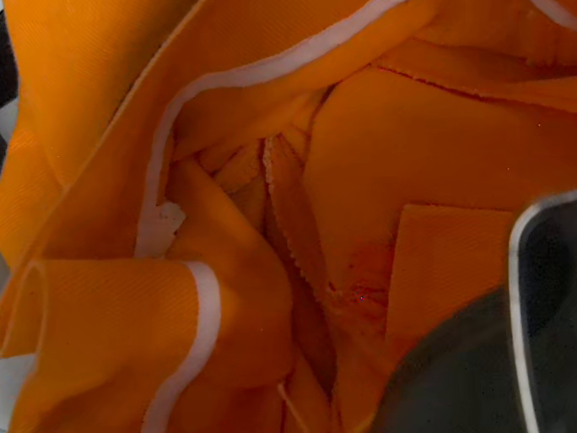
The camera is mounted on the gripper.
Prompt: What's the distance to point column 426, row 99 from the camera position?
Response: Approx. 7.3 inches.

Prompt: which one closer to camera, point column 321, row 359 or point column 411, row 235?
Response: Point column 411, row 235.

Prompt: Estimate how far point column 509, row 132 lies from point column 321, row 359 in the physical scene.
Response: Approx. 4.1 inches.

